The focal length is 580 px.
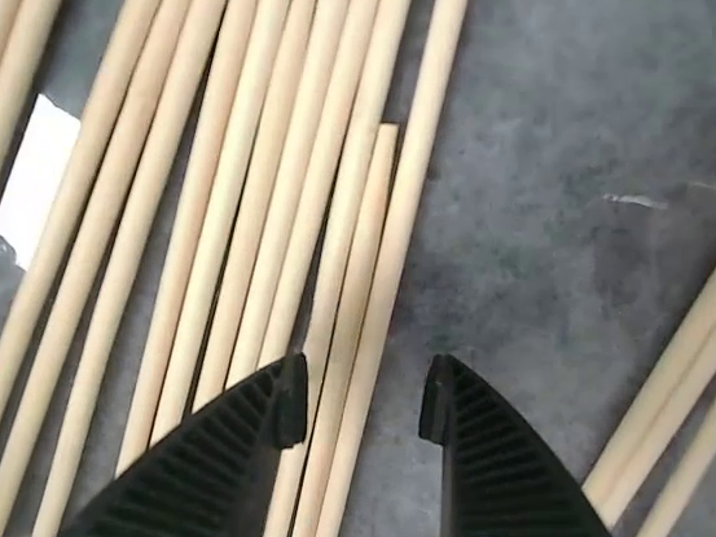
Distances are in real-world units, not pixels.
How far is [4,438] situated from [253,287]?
74mm

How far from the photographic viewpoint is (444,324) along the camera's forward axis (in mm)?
131

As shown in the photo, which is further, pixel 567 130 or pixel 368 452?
pixel 368 452

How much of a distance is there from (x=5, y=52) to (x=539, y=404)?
13.3cm

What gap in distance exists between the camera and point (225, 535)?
80mm

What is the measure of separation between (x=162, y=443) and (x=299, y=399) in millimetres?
29

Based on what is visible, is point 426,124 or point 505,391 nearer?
point 426,124

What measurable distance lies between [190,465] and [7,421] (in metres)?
0.07

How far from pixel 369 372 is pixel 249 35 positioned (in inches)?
2.83

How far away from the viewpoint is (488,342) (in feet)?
0.43

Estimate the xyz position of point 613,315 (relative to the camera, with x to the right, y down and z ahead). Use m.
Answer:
(0.057, 0.010, 0.130)

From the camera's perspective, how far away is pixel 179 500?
0.279 ft

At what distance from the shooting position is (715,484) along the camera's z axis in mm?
145

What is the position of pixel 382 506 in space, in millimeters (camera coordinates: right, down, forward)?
(6, 59, 145)

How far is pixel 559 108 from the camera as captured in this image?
0.386 ft

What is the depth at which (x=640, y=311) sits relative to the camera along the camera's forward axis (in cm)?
13.0

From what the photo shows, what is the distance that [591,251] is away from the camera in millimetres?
126

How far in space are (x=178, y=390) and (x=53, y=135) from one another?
2.31 inches

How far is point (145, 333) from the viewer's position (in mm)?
130

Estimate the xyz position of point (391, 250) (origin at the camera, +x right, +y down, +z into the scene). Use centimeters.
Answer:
(0.7, -0.4, 12.3)
